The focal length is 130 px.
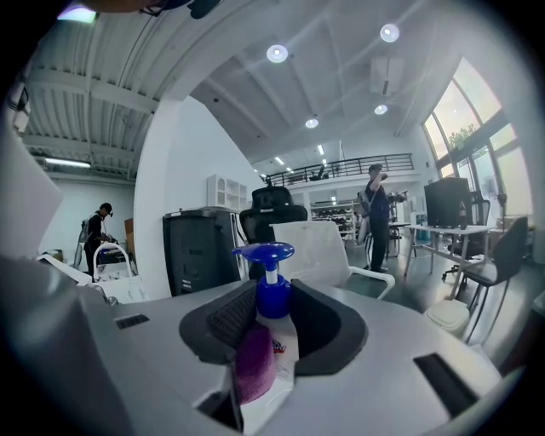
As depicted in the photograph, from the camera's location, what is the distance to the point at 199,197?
2.192m

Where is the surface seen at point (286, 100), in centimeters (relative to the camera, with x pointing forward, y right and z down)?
(405.6, 53.5, -466.1)

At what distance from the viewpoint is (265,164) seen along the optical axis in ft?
22.242

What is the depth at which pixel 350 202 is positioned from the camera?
5.199m

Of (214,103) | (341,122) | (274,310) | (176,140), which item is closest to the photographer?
(274,310)

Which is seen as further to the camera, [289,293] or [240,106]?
[240,106]

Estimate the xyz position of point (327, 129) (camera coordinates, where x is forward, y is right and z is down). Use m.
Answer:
(4.963, 2.484, -4.045)

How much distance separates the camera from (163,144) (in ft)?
3.046

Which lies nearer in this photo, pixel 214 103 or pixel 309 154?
pixel 214 103

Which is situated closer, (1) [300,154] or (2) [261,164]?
(1) [300,154]

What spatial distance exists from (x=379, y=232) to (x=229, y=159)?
3.392m

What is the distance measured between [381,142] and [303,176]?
3.914 m

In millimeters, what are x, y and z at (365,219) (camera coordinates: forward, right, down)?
(1725, 1417, 29)

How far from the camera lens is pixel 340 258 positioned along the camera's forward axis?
0.735m

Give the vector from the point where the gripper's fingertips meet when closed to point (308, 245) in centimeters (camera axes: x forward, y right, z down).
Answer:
(64.9, 22.3, 11.9)

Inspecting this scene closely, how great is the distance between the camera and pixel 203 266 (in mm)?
878

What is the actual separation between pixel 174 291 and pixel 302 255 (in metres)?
1.220

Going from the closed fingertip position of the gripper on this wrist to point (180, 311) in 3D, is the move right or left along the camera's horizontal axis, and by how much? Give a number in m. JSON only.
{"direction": "left", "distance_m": 0.040}

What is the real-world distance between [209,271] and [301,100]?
6.188 m

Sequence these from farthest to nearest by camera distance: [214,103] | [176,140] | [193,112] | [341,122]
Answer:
1. [341,122]
2. [214,103]
3. [193,112]
4. [176,140]

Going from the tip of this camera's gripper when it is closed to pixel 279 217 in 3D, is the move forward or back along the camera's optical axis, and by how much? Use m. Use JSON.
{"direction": "forward", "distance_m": 0.759}

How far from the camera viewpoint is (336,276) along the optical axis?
2.372 ft

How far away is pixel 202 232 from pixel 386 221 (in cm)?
221.6

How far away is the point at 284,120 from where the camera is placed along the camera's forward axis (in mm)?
5001

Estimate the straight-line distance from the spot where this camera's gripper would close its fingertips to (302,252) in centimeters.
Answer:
66.6

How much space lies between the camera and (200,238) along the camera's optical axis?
2.955 feet

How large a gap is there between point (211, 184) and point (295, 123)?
199.94 inches
